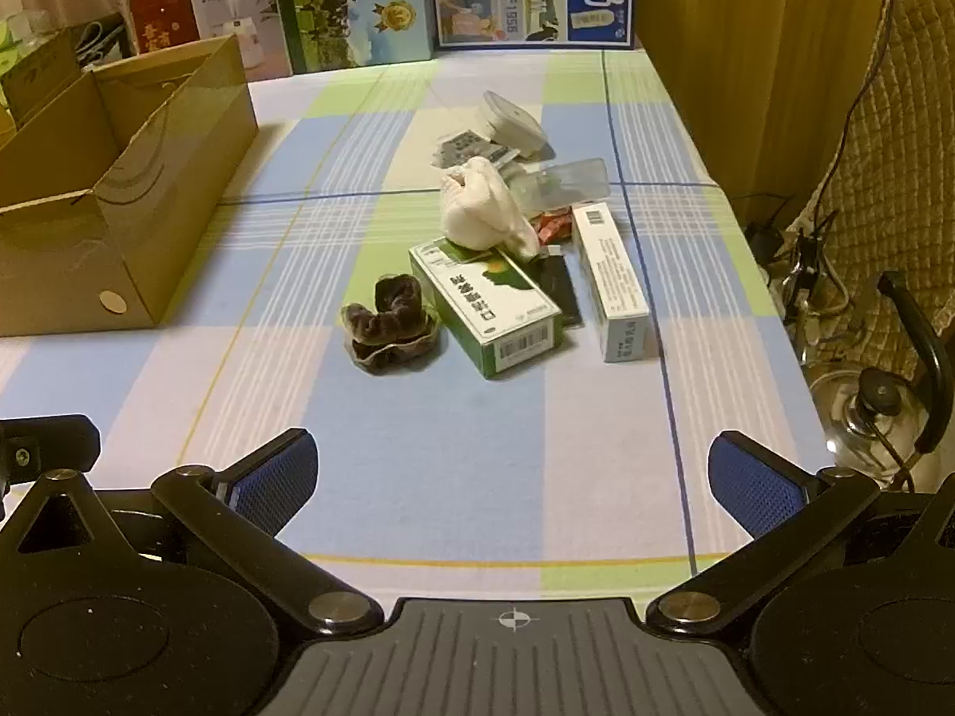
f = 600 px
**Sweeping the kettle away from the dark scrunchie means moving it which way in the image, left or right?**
Right

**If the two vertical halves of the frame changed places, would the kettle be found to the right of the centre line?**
No

